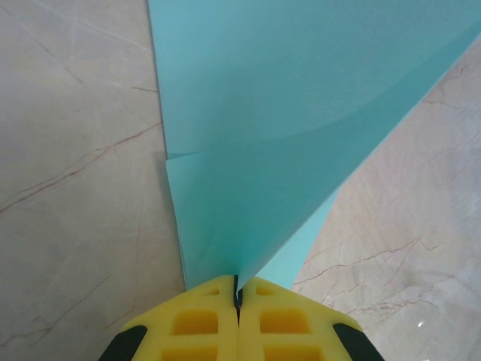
The arm brings its fingertips to the thin light turquoise paper sheet at (282, 92) by translating the gripper 1.6 centimetres to the right, 5.5 centimetres up and 4.1 centimetres forward.
